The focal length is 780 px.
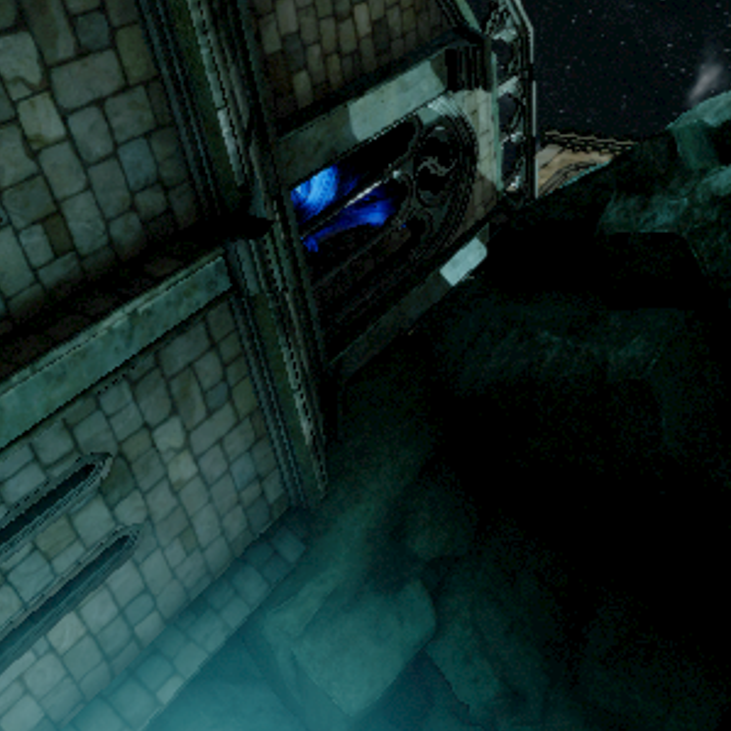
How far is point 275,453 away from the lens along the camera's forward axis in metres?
9.33

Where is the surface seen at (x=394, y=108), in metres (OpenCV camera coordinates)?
(0.43, -3.45, 10.29)

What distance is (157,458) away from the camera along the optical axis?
793cm

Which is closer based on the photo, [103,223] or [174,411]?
[103,223]

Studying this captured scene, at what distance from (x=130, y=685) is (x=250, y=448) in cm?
264

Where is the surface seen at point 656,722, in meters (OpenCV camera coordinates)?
(3.41, 4.12, 9.02)

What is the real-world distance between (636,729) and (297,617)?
4219 millimetres

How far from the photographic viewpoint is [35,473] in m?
6.90

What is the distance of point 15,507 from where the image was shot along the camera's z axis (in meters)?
6.84

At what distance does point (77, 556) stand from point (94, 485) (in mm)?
683

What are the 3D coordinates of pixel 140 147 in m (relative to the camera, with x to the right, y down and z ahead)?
(-1.89, -1.87, 6.77)

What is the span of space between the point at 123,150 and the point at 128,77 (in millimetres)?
593

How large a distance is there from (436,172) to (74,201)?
7072 millimetres

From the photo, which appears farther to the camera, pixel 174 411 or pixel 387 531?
pixel 387 531

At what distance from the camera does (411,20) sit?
10726 mm

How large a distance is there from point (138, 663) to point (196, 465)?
6.93 ft

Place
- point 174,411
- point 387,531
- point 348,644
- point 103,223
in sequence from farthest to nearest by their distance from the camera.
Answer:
point 387,531 > point 348,644 > point 174,411 > point 103,223

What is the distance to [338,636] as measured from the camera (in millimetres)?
9354

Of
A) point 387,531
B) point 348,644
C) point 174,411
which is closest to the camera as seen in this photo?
point 174,411

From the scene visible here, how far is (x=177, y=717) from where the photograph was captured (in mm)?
9343

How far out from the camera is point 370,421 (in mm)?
10636

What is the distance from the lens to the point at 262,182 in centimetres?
846
